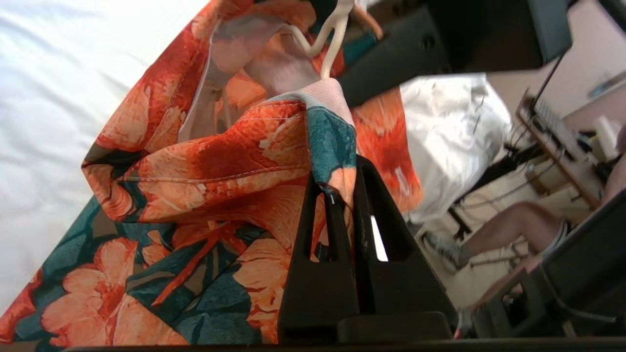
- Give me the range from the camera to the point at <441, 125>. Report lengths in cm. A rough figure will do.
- The depth is 102 cm.
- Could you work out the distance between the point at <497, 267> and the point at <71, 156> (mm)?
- Looks like 1974 mm.
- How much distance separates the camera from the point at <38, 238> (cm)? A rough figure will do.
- About 32 cm.
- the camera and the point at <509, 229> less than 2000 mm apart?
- yes
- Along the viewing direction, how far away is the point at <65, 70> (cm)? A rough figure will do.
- Looks like 40 cm.
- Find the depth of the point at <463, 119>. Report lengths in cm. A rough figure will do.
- Maybe 109 cm.
